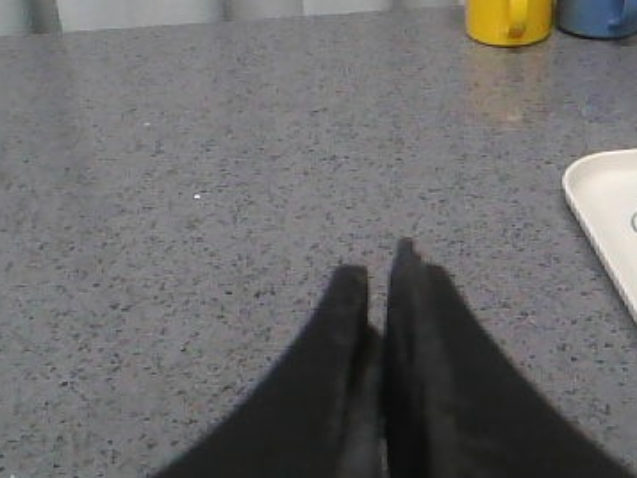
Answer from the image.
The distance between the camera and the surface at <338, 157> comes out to 20.4 inches.
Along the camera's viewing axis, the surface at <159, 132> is 22.1 inches out.
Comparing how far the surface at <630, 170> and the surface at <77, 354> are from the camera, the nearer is the surface at <77, 354>.
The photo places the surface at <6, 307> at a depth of 16.7 inches.
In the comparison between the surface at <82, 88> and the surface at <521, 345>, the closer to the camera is the surface at <521, 345>.
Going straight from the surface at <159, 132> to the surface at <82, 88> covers 4.0 inches.
